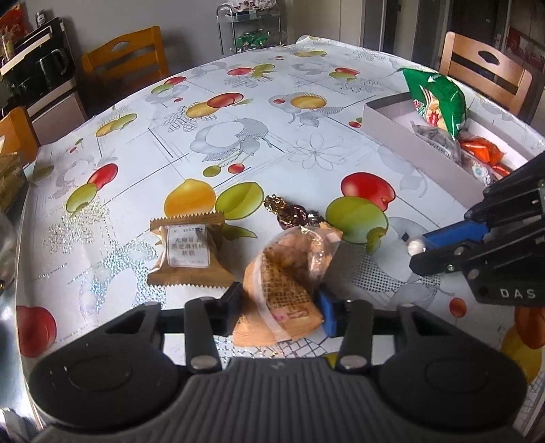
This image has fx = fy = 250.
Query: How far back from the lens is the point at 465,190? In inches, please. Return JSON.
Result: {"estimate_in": 7.9}
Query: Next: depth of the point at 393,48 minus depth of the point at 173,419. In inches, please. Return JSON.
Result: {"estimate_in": 93.8}
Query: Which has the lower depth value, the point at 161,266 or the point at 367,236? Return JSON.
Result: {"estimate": "point at 161,266"}
